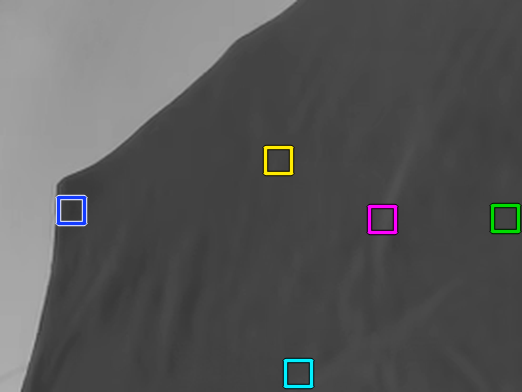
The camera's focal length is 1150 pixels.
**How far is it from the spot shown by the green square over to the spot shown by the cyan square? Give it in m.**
about 0.108 metres

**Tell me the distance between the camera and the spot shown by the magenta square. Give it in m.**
about 0.492 metres

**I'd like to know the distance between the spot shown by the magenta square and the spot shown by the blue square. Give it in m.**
about 0.324 metres

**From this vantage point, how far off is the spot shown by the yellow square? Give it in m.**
about 0.590 metres

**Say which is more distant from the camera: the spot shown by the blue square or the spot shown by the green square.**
the spot shown by the blue square

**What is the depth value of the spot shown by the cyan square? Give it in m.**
about 0.477 metres

